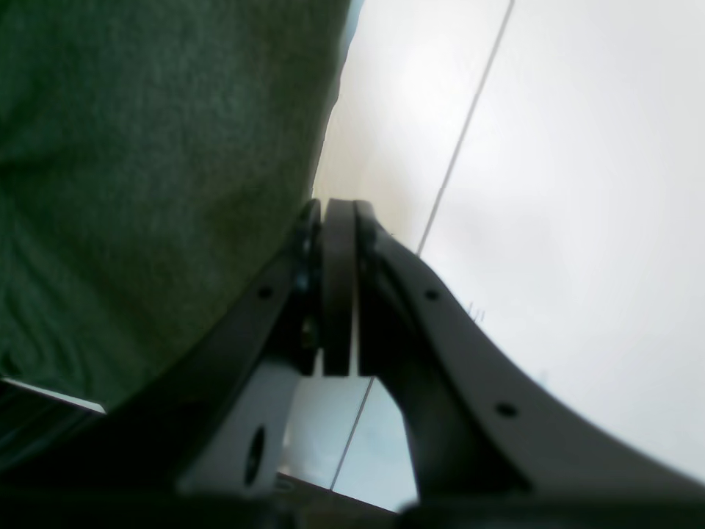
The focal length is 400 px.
**What depth does the camera see the surface at (9,250) at?**
7.2 inches

**How much distance separates the camera from the t-shirt at (95,147)?**
6.5 inches

**Distance from camera: which is greater, the surface at (203,402) or the surface at (141,205)?**
the surface at (141,205)

**How far off is the surface at (10,61) from whoever took this picture?**
6.3 inches

